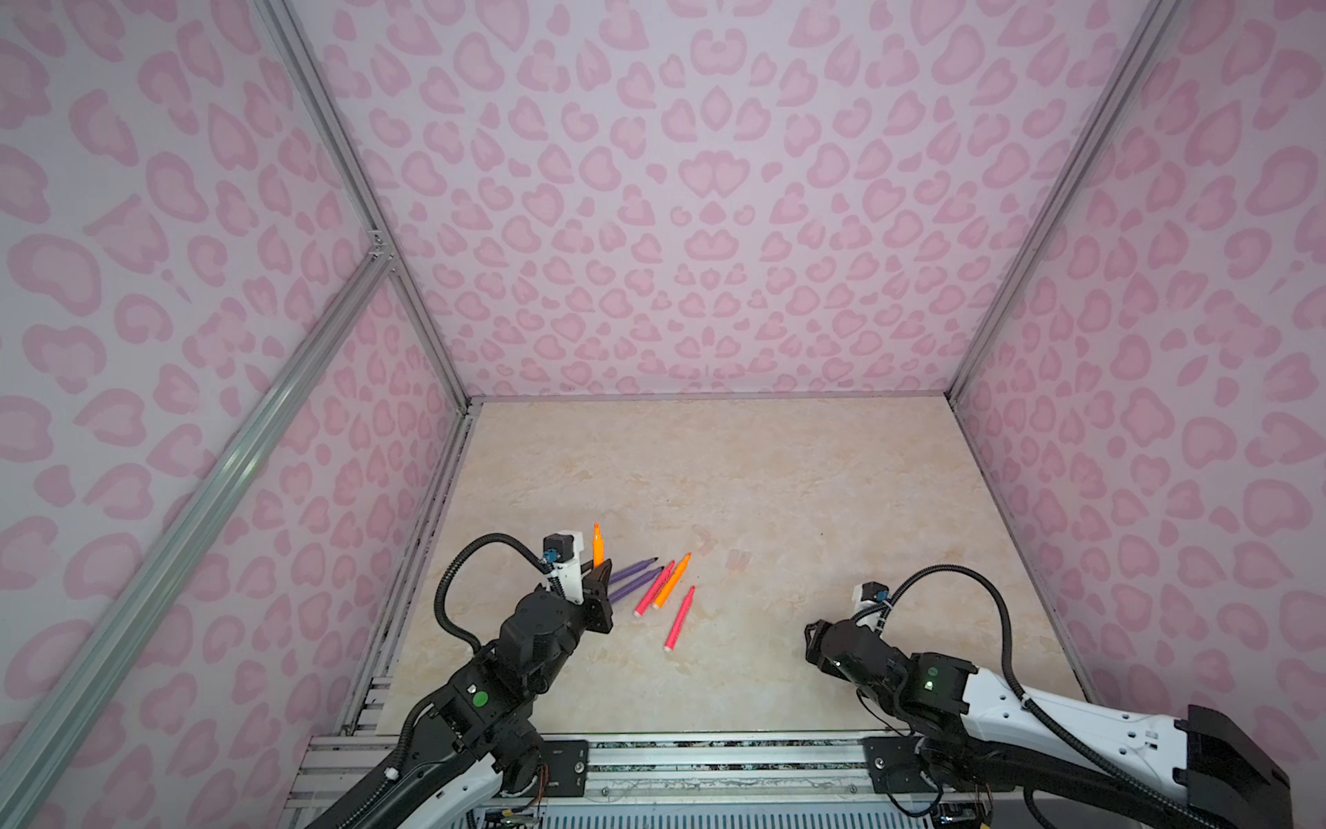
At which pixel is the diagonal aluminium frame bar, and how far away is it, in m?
(142, 570), 0.529 m
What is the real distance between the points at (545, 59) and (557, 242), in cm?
28.5
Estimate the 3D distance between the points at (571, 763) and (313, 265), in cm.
84.3
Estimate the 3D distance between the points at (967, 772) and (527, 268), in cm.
106.1
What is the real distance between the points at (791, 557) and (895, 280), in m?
0.59
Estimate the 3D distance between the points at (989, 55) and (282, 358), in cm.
111.7
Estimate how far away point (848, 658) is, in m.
0.63
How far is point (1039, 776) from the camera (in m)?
0.56
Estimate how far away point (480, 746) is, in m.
0.54
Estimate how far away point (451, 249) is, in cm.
97.7
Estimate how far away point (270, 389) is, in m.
0.70
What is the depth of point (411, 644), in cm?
87.2
